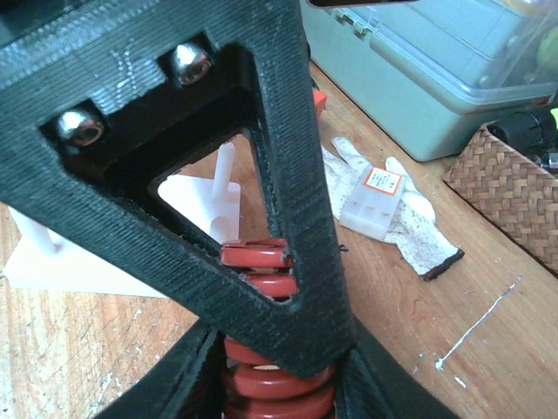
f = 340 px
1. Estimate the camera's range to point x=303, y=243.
Close to 6.4 centimetres.
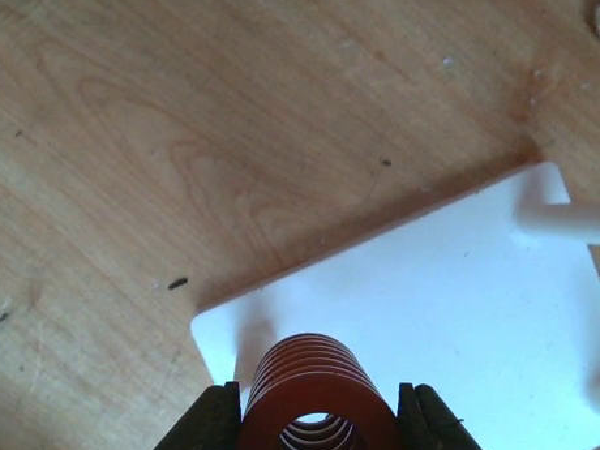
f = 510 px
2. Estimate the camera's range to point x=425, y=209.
Close to 21.3 centimetres.
